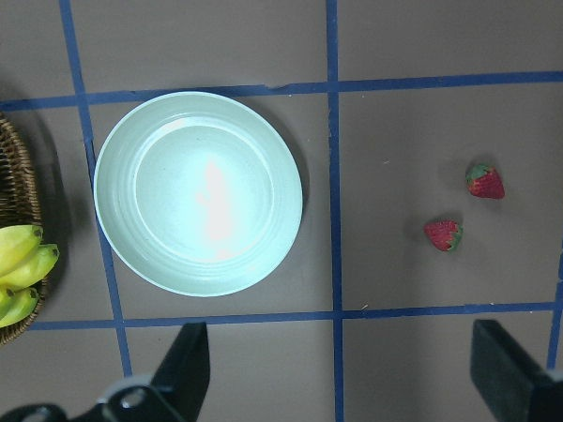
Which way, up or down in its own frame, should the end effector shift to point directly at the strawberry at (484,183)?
It's up.
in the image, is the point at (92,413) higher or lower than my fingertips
The point at (92,413) is lower in the image.
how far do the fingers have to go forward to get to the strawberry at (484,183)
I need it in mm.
264 millimeters or so.
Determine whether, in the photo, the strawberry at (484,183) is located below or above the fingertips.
The strawberry at (484,183) appears above the fingertips in the photo.
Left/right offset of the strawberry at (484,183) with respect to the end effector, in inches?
Something like 5.8 inches to the right.
